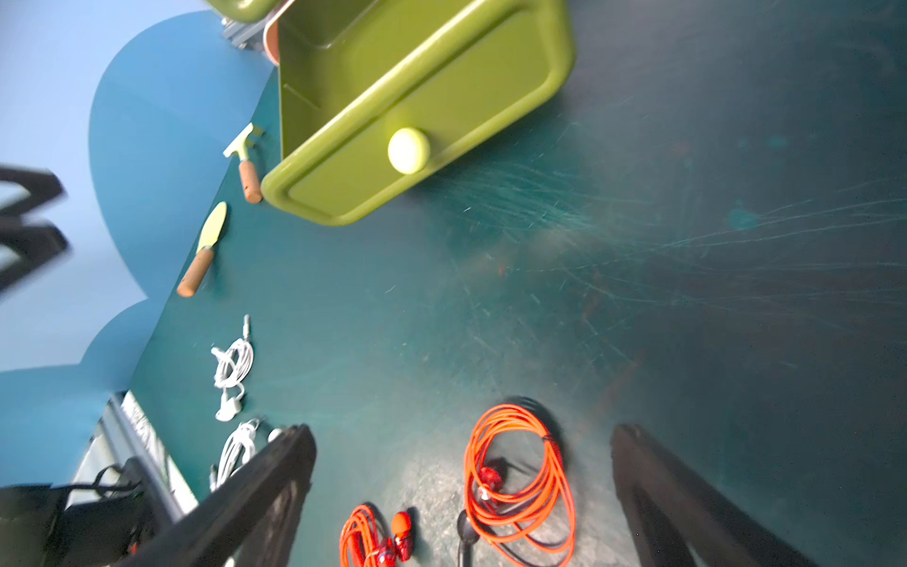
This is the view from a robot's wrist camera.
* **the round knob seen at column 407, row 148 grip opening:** 24 millimetres.
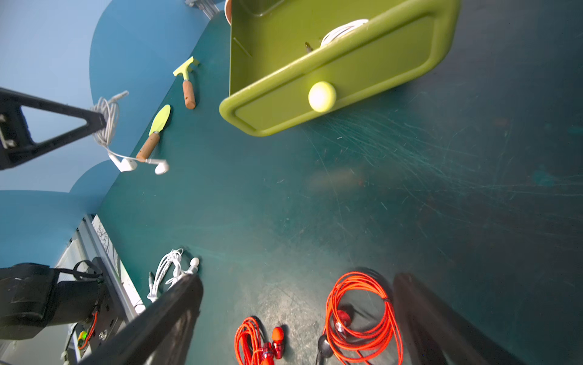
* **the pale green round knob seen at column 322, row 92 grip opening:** 24 millimetres.
